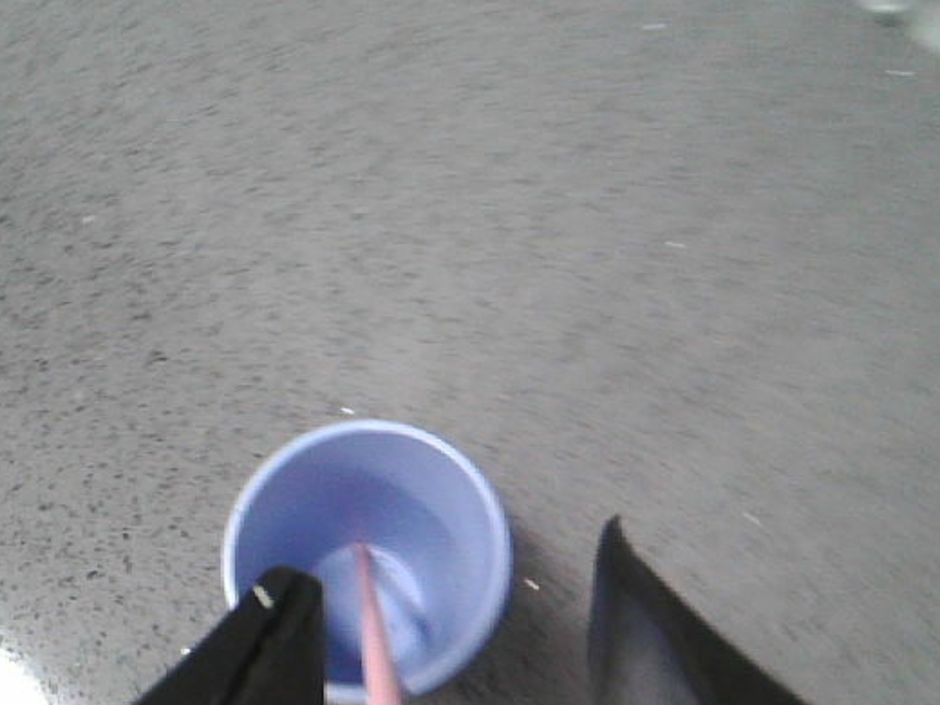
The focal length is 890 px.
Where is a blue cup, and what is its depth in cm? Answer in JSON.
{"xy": [382, 485], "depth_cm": 29.3}
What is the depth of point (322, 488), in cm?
28.3
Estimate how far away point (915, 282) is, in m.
0.430
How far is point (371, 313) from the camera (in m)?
0.392
